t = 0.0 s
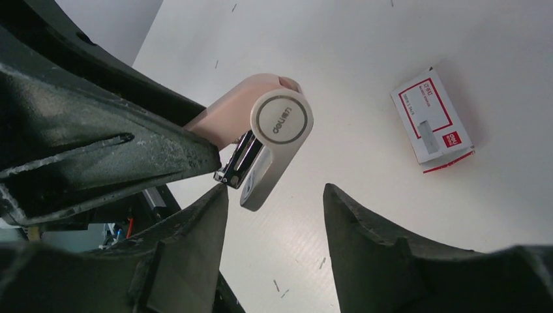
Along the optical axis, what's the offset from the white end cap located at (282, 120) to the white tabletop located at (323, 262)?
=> ~0.152 meters.
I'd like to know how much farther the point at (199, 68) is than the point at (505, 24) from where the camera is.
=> ~0.227 meters.
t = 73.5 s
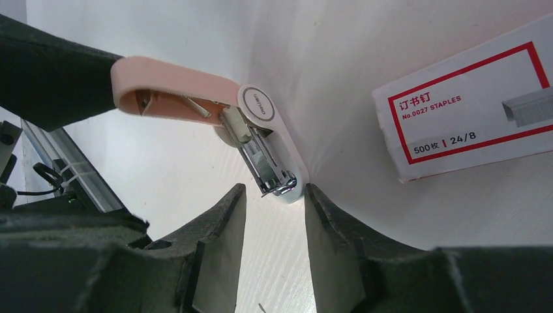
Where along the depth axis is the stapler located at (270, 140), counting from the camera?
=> ~0.144 meters.
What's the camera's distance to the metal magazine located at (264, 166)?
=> ~0.140 meters.
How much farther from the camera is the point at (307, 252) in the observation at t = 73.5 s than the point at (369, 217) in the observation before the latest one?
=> 0.062 meters.
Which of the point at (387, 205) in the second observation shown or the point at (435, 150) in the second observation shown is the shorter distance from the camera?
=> The point at (435, 150) in the second observation shown.
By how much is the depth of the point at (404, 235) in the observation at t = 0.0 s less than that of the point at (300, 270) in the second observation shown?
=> 0.083 meters.
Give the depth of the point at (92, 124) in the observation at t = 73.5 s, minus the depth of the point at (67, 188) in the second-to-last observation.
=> 0.210 meters.
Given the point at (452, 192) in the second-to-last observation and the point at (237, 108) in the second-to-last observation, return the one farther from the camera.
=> The point at (452, 192) in the second-to-last observation.
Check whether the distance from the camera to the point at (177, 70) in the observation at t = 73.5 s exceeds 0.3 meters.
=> No.
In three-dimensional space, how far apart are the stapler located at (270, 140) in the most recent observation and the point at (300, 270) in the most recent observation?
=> ~0.080 meters.
